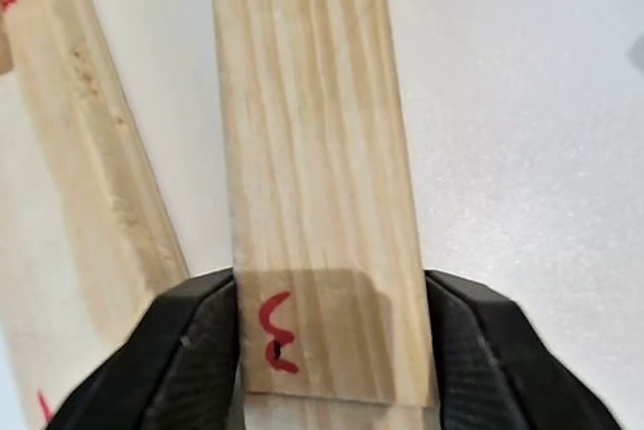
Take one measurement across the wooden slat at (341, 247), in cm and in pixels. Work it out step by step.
Physical size ≈ 3.9 cm
Endpoints: (236, 256), (416, 242)
Apparent size = √((416 − 236)² + (256 − 242)²) = 181 px
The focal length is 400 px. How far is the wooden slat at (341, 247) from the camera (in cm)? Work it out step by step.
Distance from the camera = focal length × physical size ÷ apparent size = 400 × 3.9 ÷ 181 = 8.6 cm
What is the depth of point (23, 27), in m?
0.11
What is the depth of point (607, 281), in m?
0.09
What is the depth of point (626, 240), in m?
0.09
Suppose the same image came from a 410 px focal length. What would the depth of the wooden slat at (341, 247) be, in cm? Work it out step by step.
Distance from the camera = focal length × physical size ÷ apparent size = 410 × 3.9 ÷ 181 = 8.8 cm
